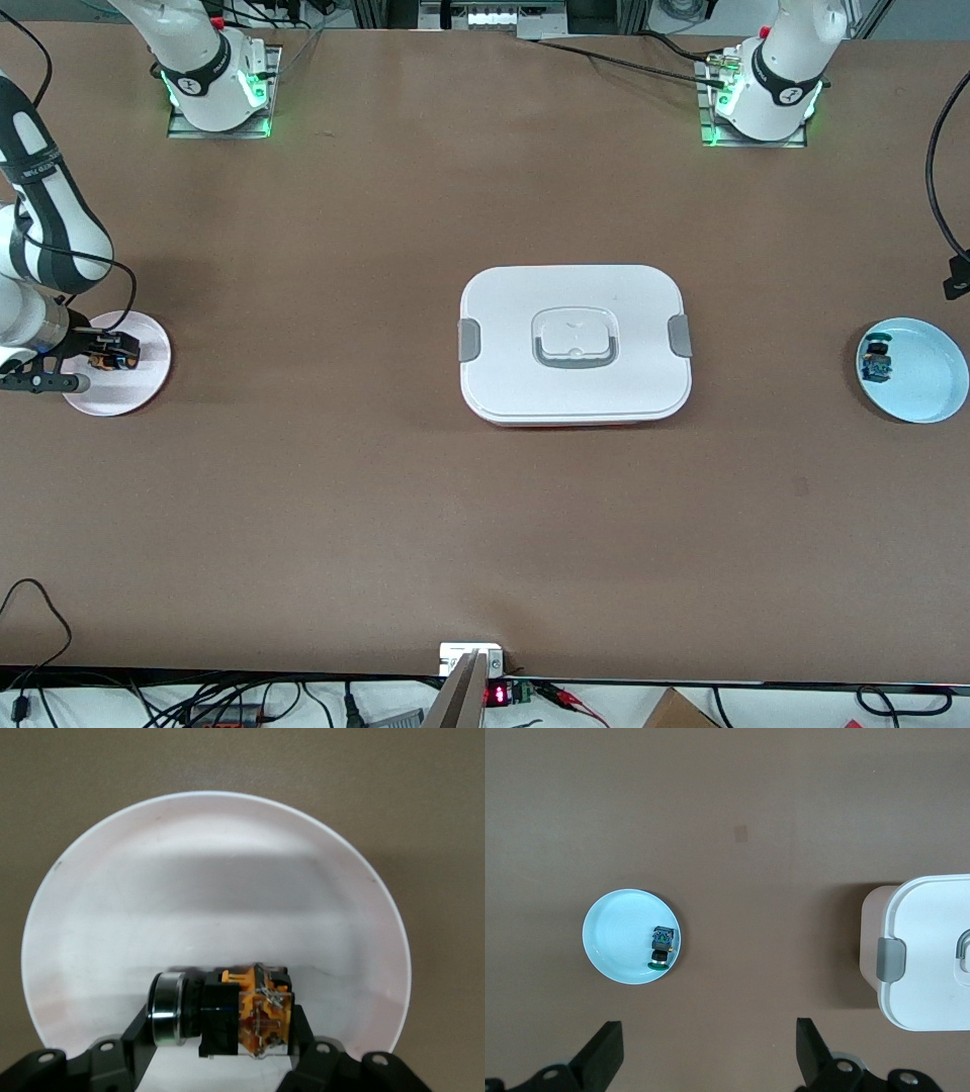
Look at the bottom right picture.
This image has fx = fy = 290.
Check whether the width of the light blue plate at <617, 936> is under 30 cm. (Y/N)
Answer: Y
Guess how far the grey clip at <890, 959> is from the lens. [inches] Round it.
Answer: 17
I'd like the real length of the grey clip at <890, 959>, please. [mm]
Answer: 66
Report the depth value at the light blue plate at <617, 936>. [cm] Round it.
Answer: 57
